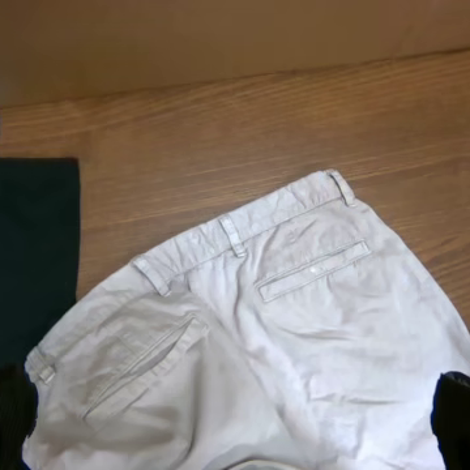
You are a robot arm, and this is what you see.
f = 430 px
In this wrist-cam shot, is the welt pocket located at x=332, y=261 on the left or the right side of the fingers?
Right.
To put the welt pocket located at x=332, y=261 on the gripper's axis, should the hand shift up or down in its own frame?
Down.
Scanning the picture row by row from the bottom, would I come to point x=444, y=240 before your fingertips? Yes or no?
No.
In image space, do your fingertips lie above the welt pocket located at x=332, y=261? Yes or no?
No.
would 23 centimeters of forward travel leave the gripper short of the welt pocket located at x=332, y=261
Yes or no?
Yes.
